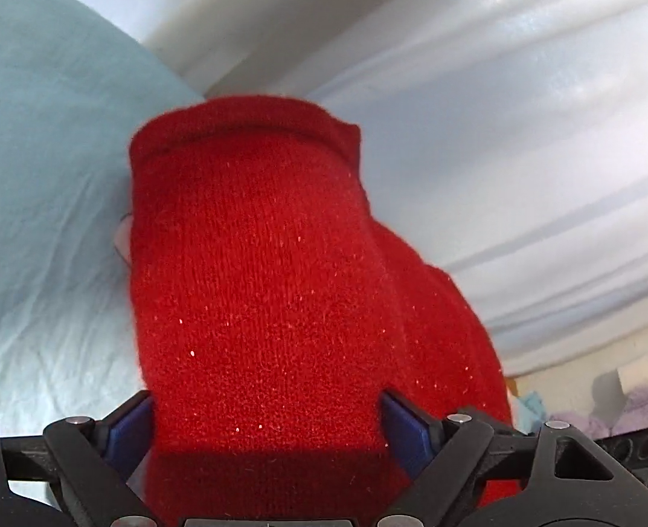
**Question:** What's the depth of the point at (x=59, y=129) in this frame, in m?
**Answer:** The point at (x=59, y=129) sits about 0.194 meters away.

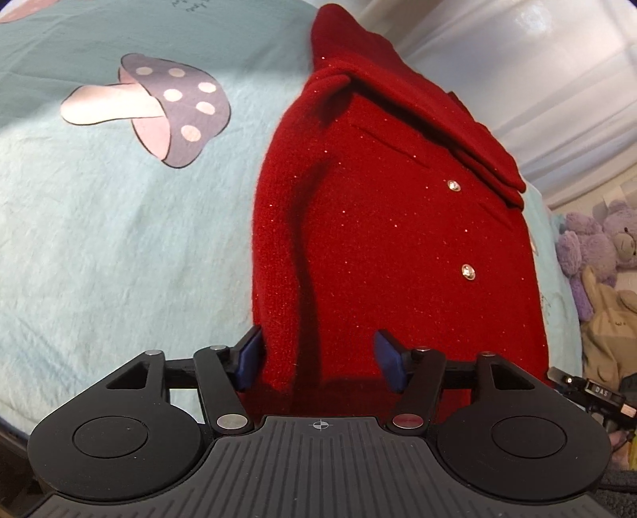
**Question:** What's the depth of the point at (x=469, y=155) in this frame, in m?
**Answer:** The point at (x=469, y=155) sits about 0.355 meters away.

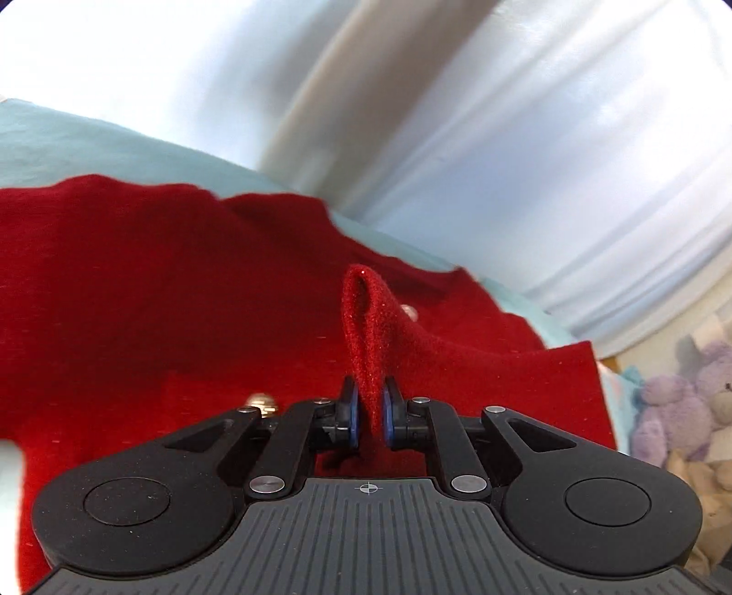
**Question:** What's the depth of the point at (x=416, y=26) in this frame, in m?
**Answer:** The point at (x=416, y=26) sits about 0.217 meters away.

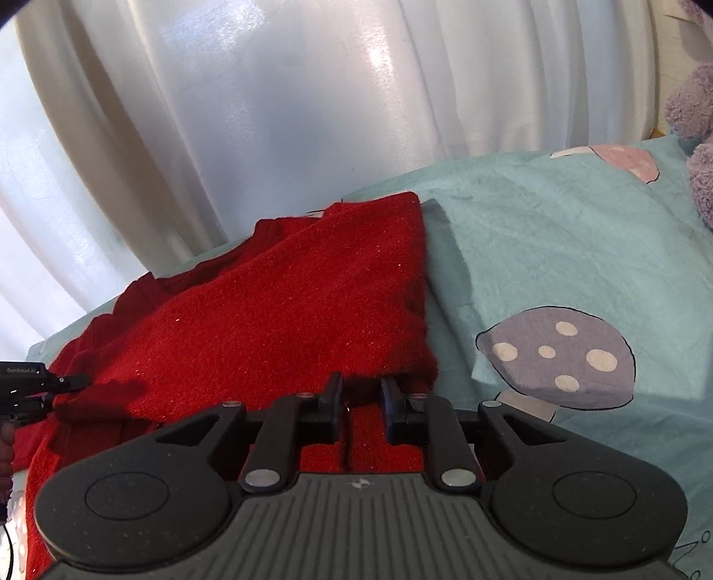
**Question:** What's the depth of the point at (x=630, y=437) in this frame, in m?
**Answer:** The point at (x=630, y=437) sits about 0.112 meters away.

